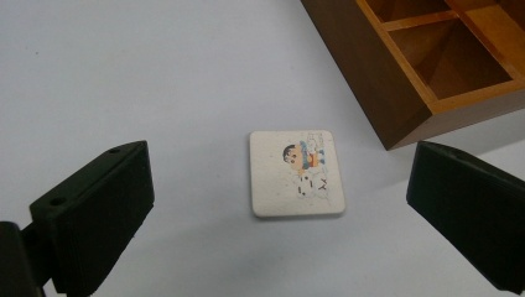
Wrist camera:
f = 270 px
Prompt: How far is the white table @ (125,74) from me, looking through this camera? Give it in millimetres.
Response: 198 millimetres

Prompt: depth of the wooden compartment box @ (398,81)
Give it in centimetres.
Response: 16.0 centimetres

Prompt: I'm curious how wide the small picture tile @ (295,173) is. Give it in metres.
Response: 0.058 metres

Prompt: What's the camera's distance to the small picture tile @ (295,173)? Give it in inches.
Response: 6.7 inches

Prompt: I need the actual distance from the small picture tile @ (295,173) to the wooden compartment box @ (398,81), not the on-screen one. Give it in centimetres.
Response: 8.3 centimetres

